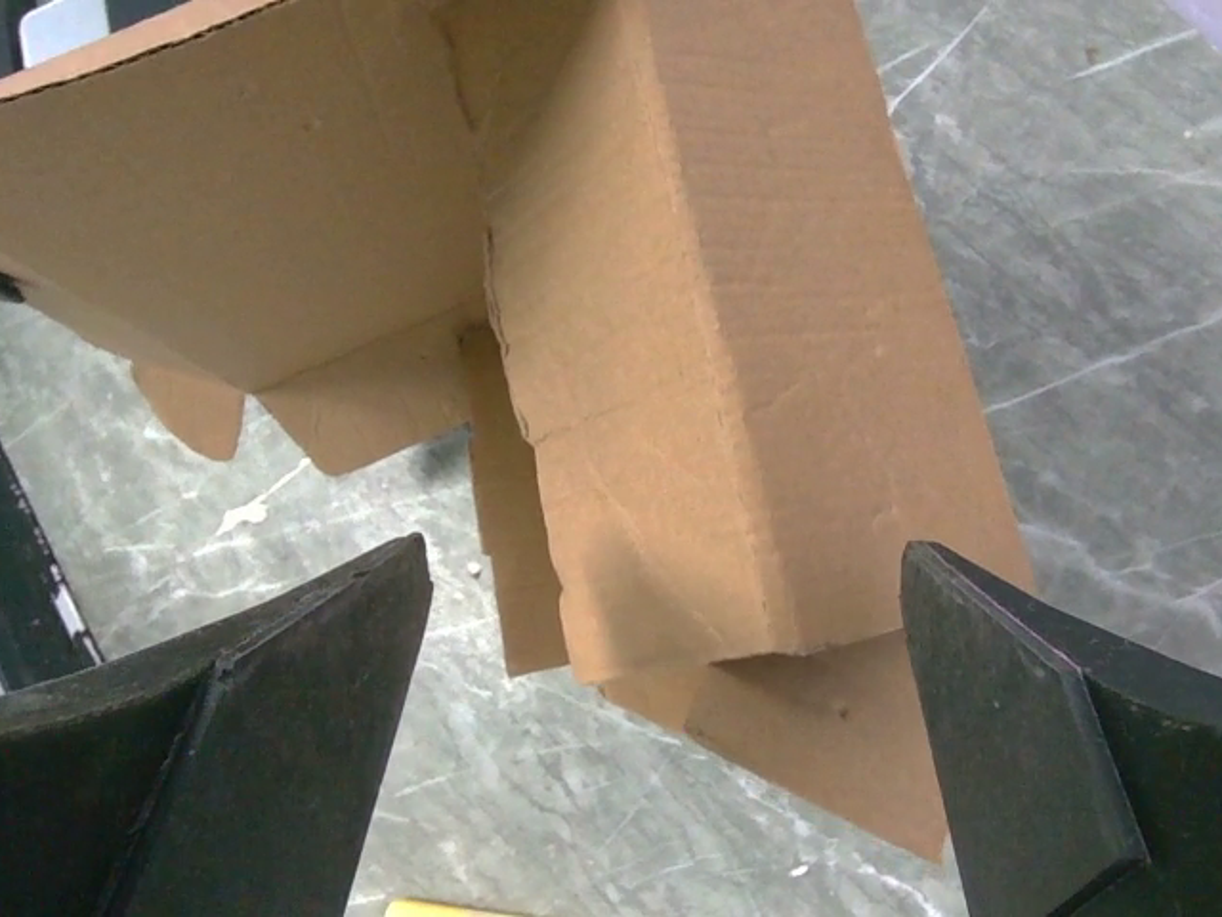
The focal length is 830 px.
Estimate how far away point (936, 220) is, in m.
0.440
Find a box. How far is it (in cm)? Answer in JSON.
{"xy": [527, 218], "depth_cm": 19.6}
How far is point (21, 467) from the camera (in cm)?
52.6
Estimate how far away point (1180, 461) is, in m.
0.399
